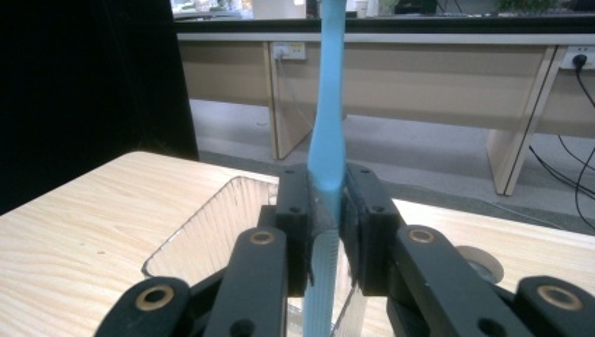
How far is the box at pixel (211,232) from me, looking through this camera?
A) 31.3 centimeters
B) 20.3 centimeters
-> B) 20.3 centimeters
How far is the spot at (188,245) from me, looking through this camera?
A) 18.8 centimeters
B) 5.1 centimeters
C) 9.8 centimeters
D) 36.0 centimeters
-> A) 18.8 centimeters
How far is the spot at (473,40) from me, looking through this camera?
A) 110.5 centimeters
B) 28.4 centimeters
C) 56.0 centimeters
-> A) 110.5 centimeters
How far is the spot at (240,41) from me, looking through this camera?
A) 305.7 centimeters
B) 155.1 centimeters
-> B) 155.1 centimeters
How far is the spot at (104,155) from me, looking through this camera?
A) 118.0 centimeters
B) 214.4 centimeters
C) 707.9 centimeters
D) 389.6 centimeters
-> A) 118.0 centimeters
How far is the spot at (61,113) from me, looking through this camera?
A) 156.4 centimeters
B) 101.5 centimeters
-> B) 101.5 centimeters
